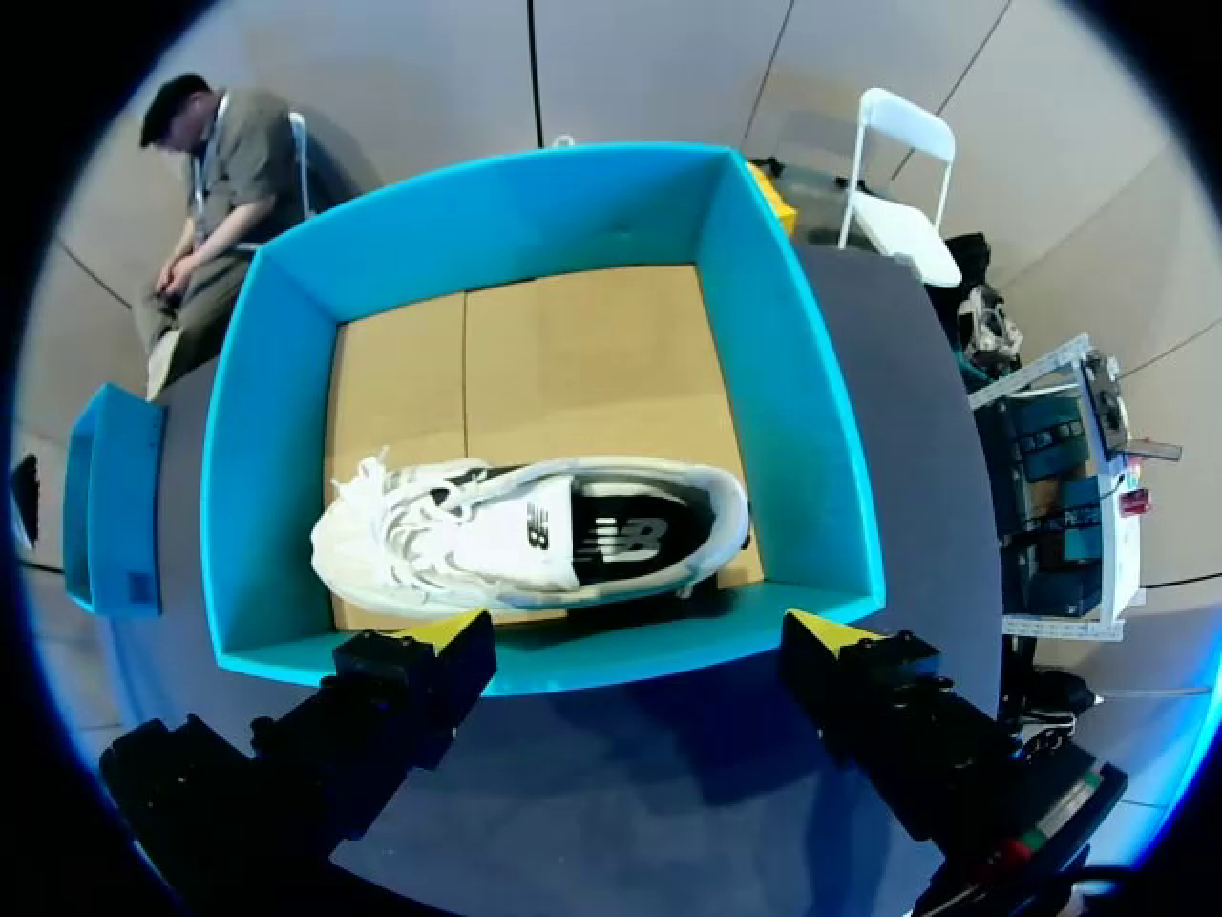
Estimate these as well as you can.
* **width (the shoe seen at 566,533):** 68 millimeters.
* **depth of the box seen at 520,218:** 248 millimeters.
